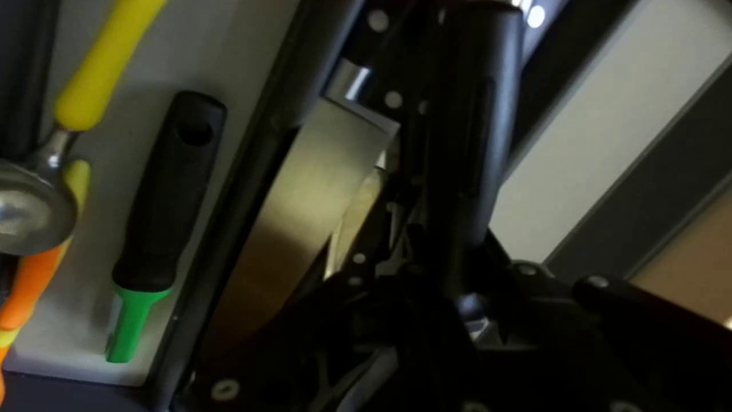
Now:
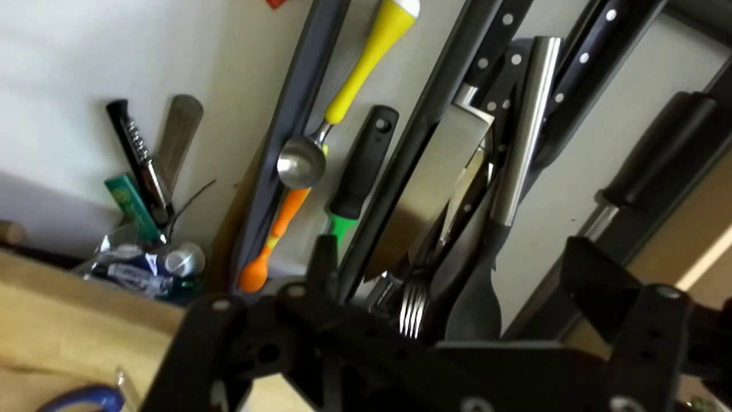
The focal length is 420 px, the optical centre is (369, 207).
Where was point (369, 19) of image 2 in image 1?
out of view
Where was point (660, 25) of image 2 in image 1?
out of view
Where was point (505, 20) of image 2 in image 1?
out of view
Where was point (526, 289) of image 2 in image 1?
hidden
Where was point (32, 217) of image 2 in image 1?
out of view
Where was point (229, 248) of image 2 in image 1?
out of view
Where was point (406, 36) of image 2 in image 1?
out of view
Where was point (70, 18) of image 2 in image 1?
out of view
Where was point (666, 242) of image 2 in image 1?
hidden
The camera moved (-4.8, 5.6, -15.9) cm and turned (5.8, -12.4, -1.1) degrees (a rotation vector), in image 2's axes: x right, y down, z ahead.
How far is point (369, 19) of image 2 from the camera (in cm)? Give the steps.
Match in image 1: out of view, so can't triangulate
Depth ~ 33.5 cm
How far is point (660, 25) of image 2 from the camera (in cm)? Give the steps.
Match in image 1: out of view, so can't triangulate
Depth ~ 33.8 cm
